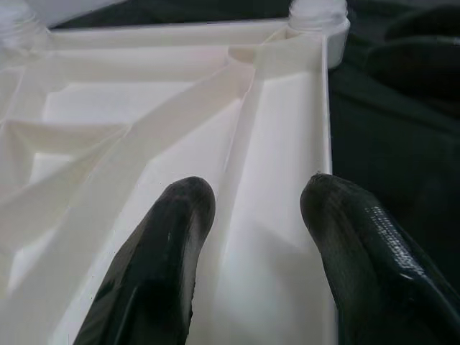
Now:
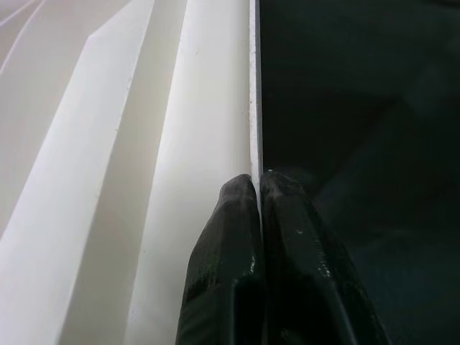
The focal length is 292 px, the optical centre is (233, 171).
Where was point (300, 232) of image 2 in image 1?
on the gripper
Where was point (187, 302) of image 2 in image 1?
on the gripper
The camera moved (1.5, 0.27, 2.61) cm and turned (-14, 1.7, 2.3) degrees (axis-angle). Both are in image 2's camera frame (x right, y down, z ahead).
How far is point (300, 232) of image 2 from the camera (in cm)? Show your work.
Match in image 1: it moves with the camera, so can't triangulate
Depth by eye ≈ 6.3 cm
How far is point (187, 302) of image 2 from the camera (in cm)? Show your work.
Match in image 1: it moves with the camera, so can't triangulate
Depth by eye ≈ 6.0 cm
